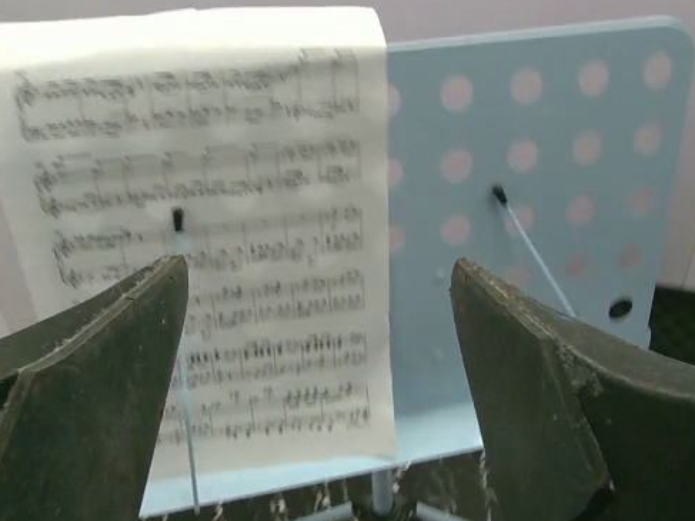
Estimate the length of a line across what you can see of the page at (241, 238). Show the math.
Real size ≈ 20.5 cm
Edges: (20, 254), (387, 228)
Size in pixels = √((387 - 20)² + (254 - 228)²) = 368 px
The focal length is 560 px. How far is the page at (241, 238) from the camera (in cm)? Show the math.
Depth = focal length · real size / size in pixels = 560 · 20.5 / 368 = 31.2 cm
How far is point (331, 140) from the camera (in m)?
0.30
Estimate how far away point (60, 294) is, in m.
0.31
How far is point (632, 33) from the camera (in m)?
0.30
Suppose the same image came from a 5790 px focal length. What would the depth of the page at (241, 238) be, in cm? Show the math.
Depth = focal length · real size / size in pixels = 5790 · 20.5 / 368 = 322.5 cm
